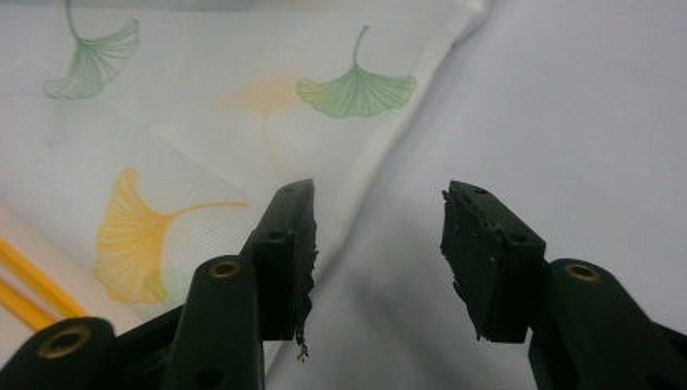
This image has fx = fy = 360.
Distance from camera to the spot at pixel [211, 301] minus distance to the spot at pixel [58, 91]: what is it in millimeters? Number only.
-109
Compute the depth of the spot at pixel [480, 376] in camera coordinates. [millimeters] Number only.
122
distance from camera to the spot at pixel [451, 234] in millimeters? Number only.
99
